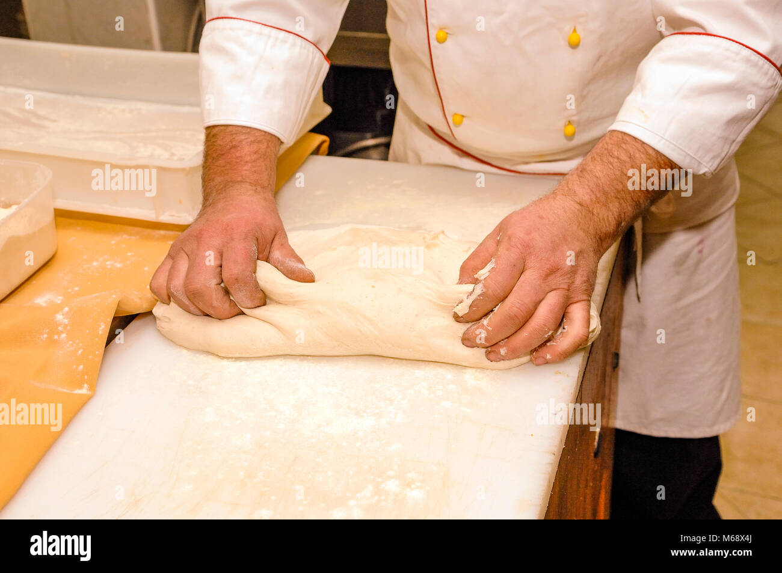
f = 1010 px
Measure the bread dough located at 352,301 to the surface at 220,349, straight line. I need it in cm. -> 12.9 cm.
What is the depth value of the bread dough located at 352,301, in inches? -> 36.2 in.
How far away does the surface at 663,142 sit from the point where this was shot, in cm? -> 93.2 cm.
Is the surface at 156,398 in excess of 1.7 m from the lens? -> No.
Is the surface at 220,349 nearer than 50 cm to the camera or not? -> No.
